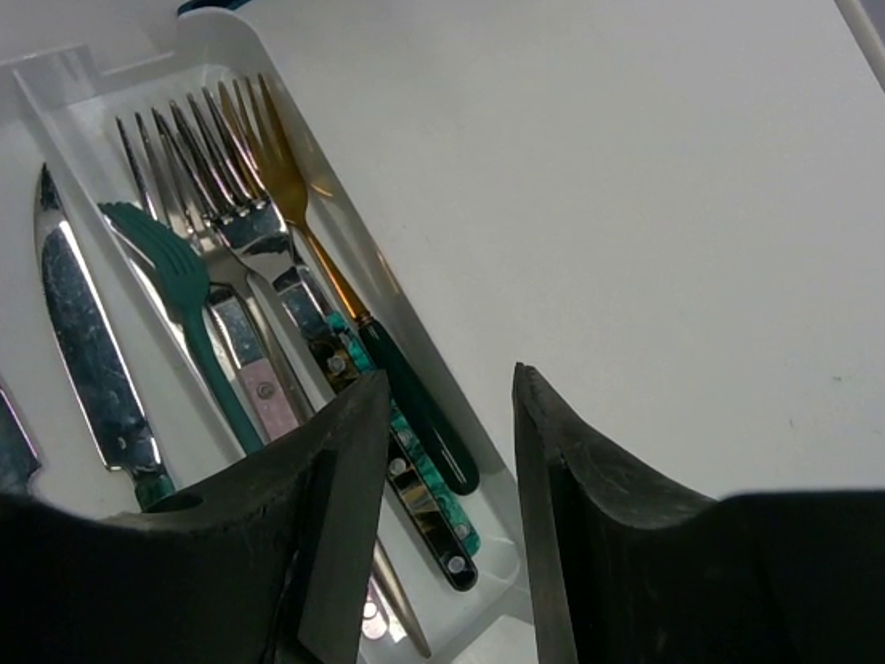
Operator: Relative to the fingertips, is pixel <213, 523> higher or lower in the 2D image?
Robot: Lower
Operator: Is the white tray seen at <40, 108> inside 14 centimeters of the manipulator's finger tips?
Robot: No
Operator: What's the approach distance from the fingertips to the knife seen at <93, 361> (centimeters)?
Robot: 4.5
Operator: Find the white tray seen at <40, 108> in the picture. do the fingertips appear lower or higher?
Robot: Lower
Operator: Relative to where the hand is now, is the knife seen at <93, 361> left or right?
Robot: left
